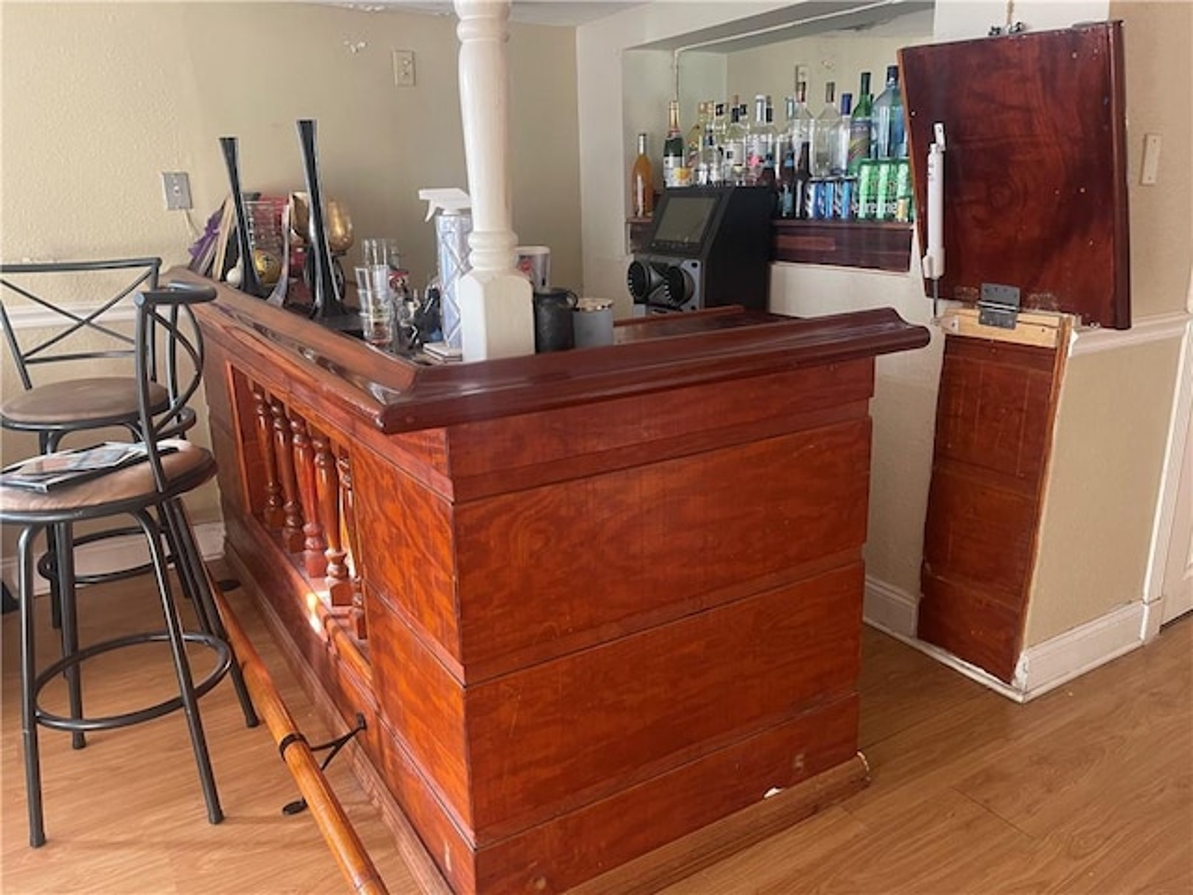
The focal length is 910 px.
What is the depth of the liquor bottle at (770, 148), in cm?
276.6
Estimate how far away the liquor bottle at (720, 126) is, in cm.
306.4
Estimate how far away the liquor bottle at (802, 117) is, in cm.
271.0
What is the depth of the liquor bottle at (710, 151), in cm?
297.5
